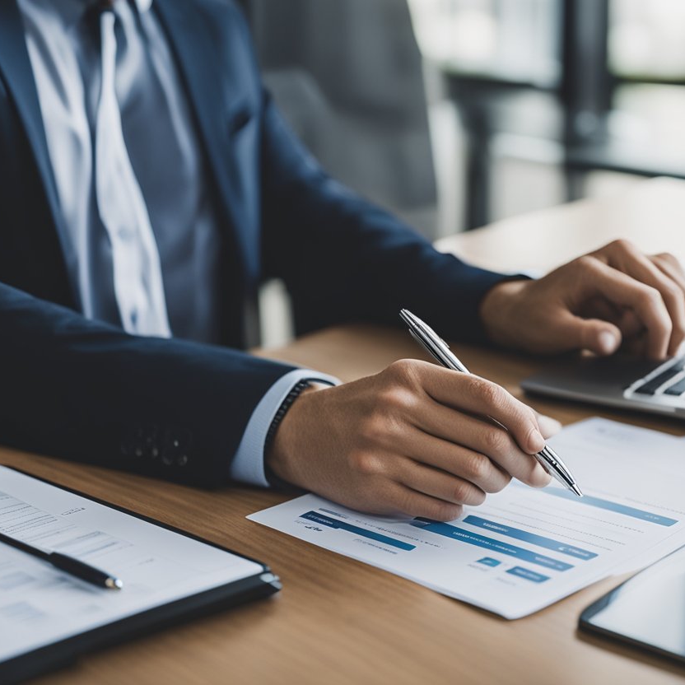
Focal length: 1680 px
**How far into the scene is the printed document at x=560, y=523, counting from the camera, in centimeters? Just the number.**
80.4

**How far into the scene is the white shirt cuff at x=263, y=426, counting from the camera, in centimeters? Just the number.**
85.1

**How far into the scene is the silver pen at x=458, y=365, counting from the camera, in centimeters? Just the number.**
84.7

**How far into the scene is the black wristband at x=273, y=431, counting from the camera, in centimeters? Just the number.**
84.7

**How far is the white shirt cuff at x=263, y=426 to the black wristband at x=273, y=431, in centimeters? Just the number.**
0.7

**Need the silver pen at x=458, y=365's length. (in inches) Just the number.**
5.2

